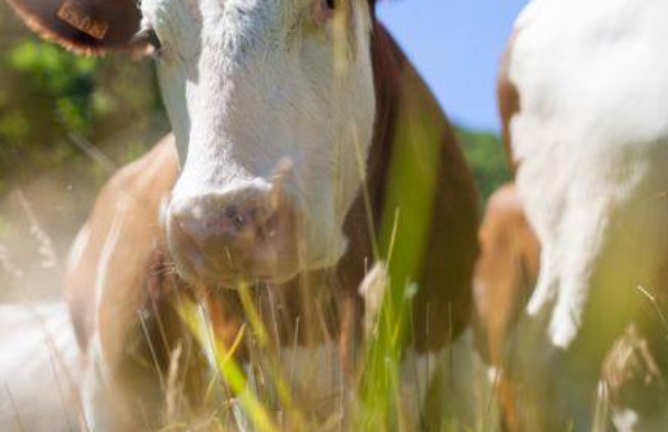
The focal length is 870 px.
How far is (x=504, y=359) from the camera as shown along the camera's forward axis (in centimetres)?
313

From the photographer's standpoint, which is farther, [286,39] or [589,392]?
[589,392]

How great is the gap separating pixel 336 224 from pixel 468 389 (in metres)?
0.89

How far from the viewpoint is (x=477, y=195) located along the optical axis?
3.20 meters

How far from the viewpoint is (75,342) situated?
3.66 metres

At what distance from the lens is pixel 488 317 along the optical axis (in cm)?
436

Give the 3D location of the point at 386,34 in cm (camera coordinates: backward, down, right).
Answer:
(-299, -62, 18)

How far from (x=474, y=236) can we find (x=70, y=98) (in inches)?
273

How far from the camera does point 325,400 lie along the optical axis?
206 centimetres

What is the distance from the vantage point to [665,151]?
2.68m

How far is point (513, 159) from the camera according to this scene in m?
3.36

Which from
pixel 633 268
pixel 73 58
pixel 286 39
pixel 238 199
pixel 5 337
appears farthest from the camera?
pixel 73 58

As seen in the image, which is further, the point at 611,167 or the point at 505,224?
the point at 505,224

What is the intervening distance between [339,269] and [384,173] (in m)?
0.35

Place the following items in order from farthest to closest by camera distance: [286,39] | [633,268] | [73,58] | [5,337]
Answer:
[73,58] → [5,337] → [633,268] → [286,39]

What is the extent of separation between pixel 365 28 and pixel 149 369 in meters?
1.26

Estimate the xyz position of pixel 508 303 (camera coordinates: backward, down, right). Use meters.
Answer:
(-3.36, 0.33, 0.66)

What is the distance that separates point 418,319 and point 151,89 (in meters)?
6.29

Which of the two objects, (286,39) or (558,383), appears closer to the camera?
(286,39)

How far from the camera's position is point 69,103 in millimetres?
8894

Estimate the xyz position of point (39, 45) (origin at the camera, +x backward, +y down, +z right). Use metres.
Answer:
(-9.49, -1.89, -3.28)

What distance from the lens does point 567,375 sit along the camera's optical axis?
9.71 ft

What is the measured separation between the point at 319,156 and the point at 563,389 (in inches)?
50.4
